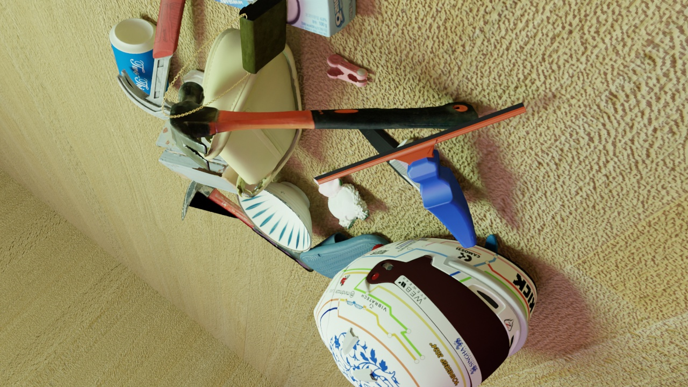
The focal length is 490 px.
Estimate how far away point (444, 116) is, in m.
0.52
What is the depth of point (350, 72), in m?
0.61
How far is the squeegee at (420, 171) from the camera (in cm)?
59.5
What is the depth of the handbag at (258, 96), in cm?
69.5
